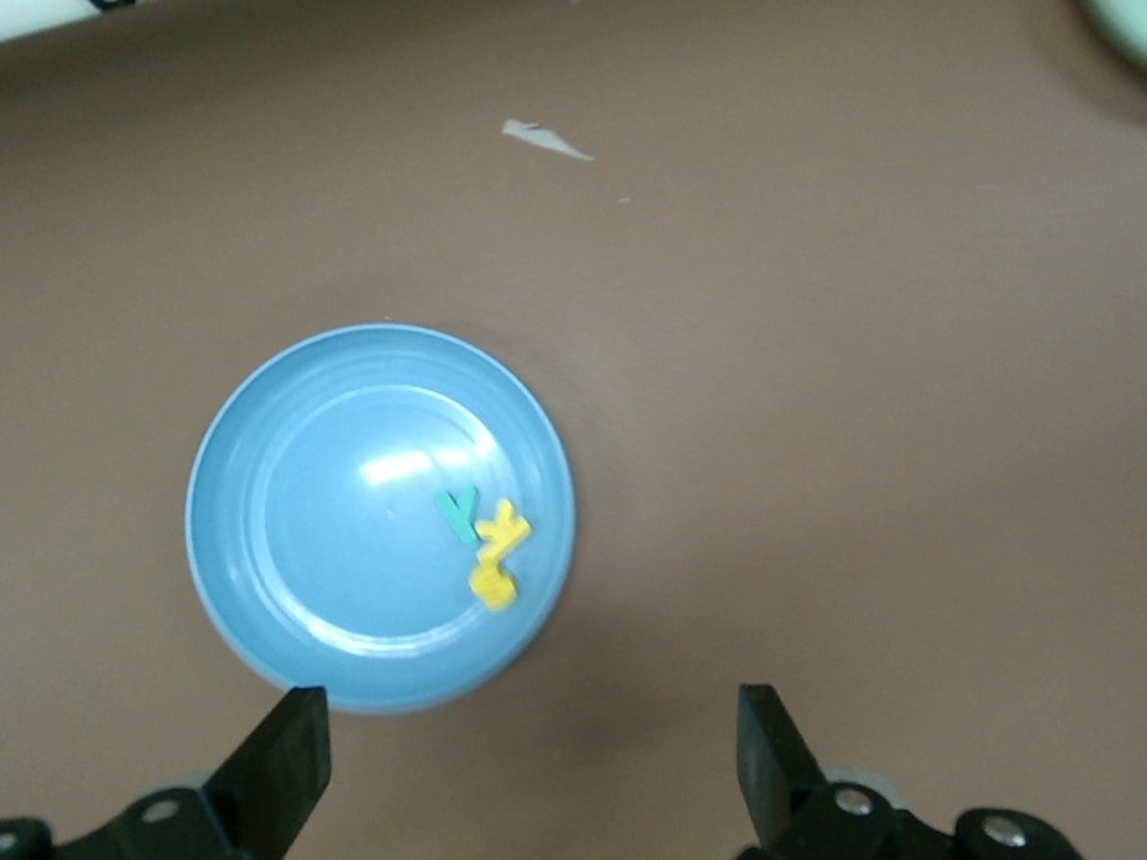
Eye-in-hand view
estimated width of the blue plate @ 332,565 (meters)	0.200
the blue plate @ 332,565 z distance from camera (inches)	14.6
